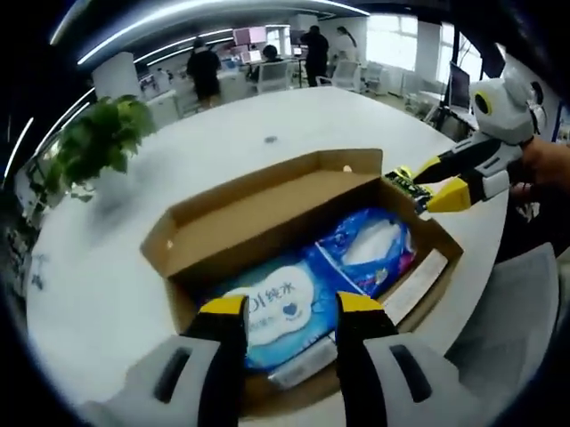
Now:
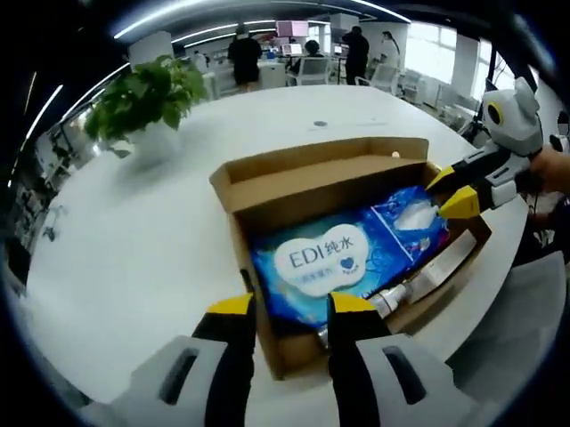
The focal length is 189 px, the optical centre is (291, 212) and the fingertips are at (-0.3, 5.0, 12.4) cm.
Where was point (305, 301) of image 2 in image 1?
[252, 348]
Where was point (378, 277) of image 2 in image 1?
[326, 319]
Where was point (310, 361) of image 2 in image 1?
[263, 400]
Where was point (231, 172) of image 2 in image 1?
[174, 216]
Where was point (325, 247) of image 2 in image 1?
[266, 295]
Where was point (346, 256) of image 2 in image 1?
[289, 302]
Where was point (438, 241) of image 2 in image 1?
[398, 269]
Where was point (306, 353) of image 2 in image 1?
[260, 392]
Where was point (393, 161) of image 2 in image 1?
[343, 180]
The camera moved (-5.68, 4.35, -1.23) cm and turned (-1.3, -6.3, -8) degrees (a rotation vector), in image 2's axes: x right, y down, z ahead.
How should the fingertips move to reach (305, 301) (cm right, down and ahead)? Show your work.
Match in image 1: (252, 348)
Lens distortion: too large to triangulate
Estimated depth ≈ 17.5 cm
Right of the camera ≈ 1.4 cm
Down from the camera ≈ 9.0 cm
From the fingertips = (right, down, depth) - fingertips = (1.4, 9.0, 17.5) - (-0.3, 5.0, 12.4) = (1.7, 4.0, 5.1) cm
Would closing now pinch that exact spot? no
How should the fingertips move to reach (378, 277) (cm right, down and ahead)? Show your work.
Match in image 1: (326, 319)
Lens distortion: too large to triangulate
Estimated depth ≈ 18.4 cm
Right of the camera ≈ 9.5 cm
Down from the camera ≈ 7.3 cm
From the fingertips = (right, down, depth) - fingertips = (9.5, 7.3, 18.4) - (-0.3, 5.0, 12.4) = (9.8, 2.3, 6.0) cm
Would closing now pinch that exact spot? no
